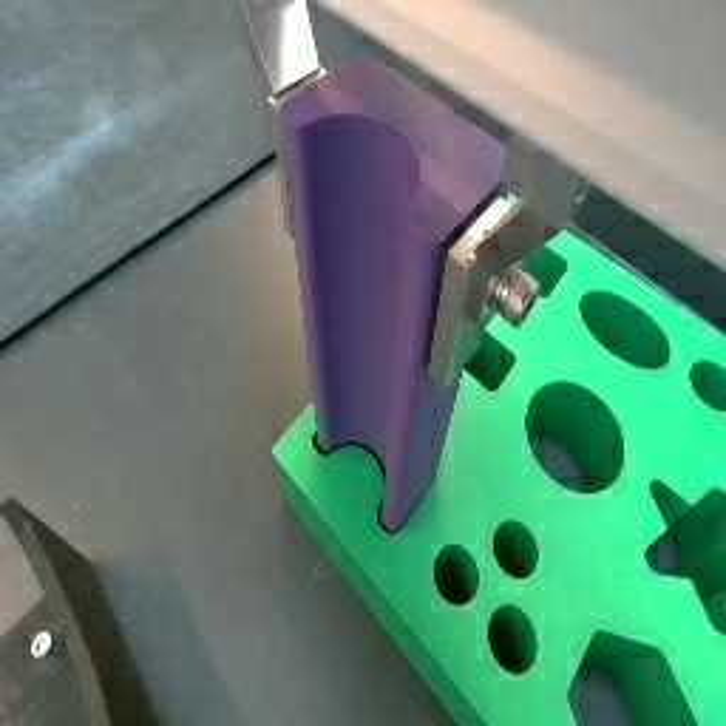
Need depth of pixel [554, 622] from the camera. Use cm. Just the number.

19.9

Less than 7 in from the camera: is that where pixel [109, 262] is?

nope

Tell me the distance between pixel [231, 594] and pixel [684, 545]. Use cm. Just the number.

26.0

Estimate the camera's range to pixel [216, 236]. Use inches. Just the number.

15.3

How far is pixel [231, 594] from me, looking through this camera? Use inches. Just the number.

10.1

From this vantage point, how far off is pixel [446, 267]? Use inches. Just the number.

4.2

